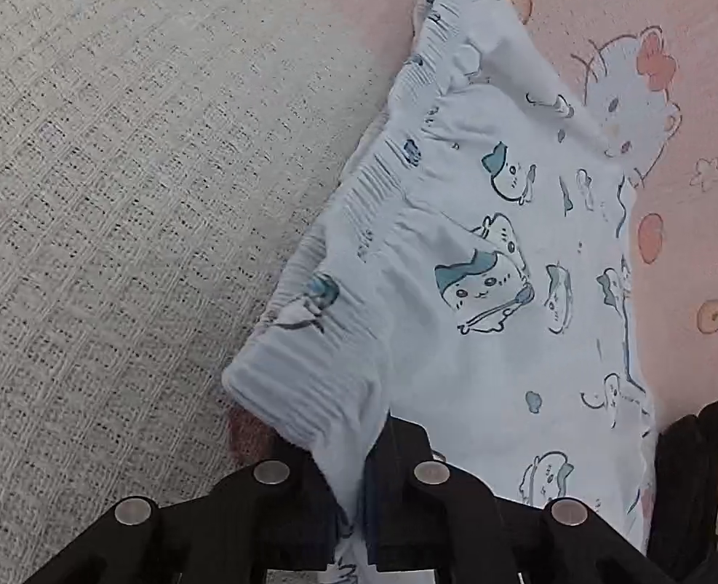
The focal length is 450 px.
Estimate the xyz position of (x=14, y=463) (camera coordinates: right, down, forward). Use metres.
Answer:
(-0.068, 0.036, 0.065)

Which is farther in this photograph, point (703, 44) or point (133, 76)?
point (703, 44)

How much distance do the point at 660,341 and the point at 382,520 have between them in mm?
512

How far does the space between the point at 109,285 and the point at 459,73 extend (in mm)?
175

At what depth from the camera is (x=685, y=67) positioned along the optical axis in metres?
0.32

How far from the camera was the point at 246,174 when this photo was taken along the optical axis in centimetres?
12.0

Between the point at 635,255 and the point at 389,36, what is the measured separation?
1.258 ft

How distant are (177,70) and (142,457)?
0.10 metres

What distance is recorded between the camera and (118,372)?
0.09m

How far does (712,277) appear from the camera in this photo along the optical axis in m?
0.49

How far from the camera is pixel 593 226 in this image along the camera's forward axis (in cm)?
31.1

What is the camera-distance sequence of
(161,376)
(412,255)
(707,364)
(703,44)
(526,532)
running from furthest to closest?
(707,364) > (703,44) > (412,255) > (161,376) > (526,532)

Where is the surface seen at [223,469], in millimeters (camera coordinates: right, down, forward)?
(-32, 42, 97)

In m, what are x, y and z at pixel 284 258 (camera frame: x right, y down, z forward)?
(-0.021, -0.009, 0.123)

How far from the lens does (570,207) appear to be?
0.28m

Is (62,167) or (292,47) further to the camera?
(292,47)

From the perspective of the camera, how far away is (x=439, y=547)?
0.228ft

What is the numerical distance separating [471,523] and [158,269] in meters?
0.08

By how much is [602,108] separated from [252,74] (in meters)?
0.35

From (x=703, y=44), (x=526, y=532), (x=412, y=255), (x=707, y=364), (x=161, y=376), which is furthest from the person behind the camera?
(x=707, y=364)

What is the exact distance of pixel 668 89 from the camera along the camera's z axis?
335 mm

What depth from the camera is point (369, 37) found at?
17.8cm

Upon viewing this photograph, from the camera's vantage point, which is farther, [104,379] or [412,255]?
[412,255]
